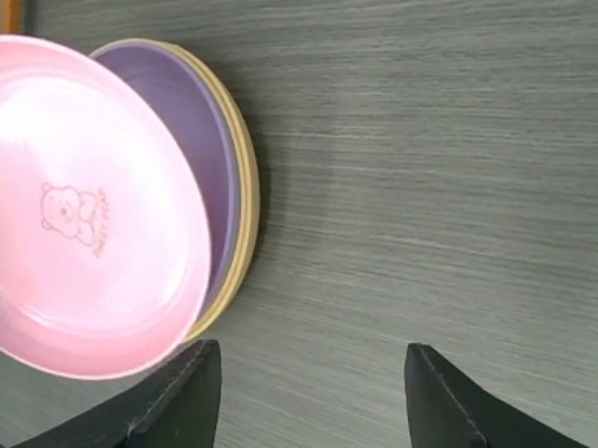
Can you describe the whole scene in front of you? On the left, a pink plate with a small bear design rests over a purple plate and a yellowish rim beneath it. The rest of the grey, wood-grained surface is mostly bare, apart from a bit of something orange at the top left corner. Two dark gripper fingers reach in from the bottom edge.
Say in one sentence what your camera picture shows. A stack of round plates, with a pink one on top, sits on a grey wood-grain surface in front of two dark gripper fingers.
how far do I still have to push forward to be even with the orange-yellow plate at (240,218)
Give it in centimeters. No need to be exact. ~16 cm
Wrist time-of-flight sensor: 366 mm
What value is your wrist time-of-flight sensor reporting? 366 mm
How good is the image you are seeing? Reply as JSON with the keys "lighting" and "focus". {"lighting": "even, with soft shadows", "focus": "slightly soft"}
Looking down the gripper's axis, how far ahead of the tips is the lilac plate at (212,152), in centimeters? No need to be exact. ~20 cm
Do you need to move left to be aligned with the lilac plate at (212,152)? Yes
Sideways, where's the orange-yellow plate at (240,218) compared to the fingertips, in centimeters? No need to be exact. Left: 4 cm
